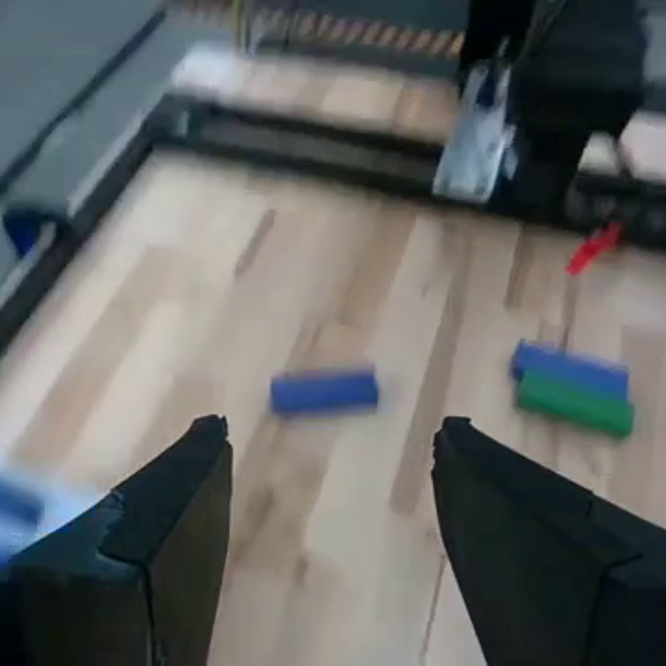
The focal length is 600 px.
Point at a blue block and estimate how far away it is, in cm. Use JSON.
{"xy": [589, 372], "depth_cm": 41.6}
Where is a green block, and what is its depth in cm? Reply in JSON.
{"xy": [555, 398], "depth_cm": 40.7}
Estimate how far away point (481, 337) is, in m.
0.456
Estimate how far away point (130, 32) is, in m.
2.406
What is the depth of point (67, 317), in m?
0.494
